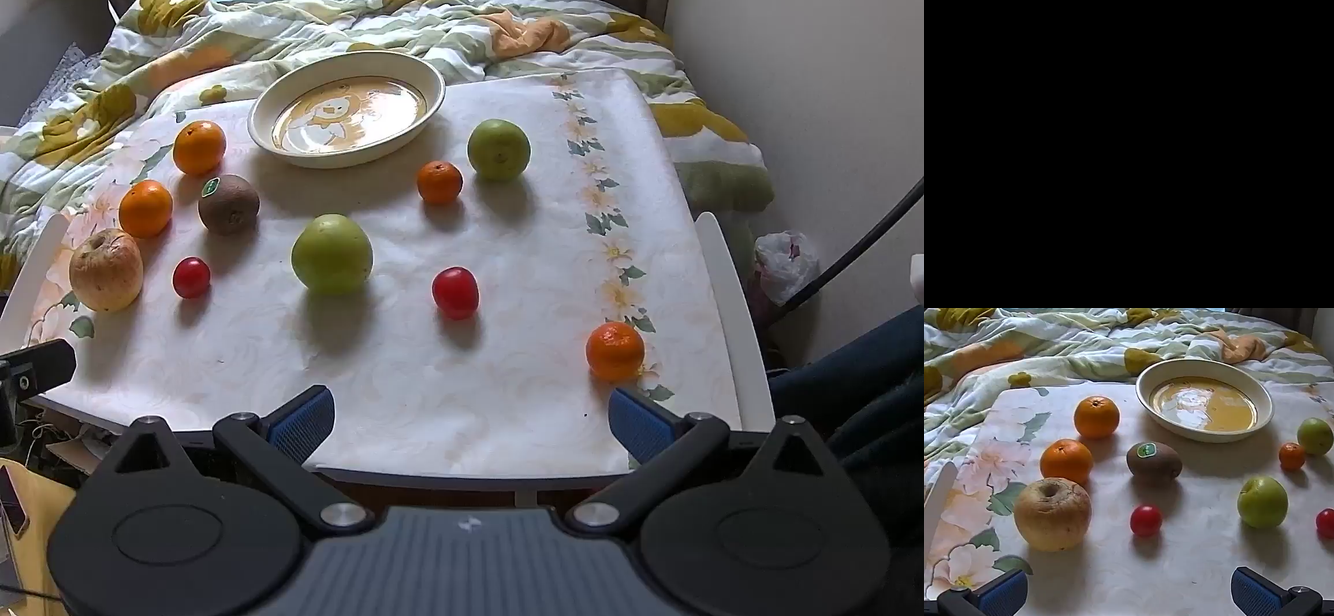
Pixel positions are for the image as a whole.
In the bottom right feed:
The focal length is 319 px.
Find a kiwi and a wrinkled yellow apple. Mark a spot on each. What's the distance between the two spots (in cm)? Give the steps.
Kiwi: pixel (1153, 458), depth ≈ 33.0 cm
Wrinkled yellow apple: pixel (1052, 514), depth ≈ 26.1 cm
Gap in the image plane ≈ 10.5 cm
Depth gap = 33.0 - 26.1 = 6.9 cm
Distance = sqrt(gap in the image plane^2 + depth gap^2) = sqrt(10.5^2 + 6.9^2) = 12.6 cm
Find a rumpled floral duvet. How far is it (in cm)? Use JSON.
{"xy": [957, 370], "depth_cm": 85.0}
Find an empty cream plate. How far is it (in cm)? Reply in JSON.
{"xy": [1204, 403], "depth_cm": 44.8}
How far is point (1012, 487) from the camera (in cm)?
35.7
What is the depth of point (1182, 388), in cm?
47.3
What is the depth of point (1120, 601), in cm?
27.4
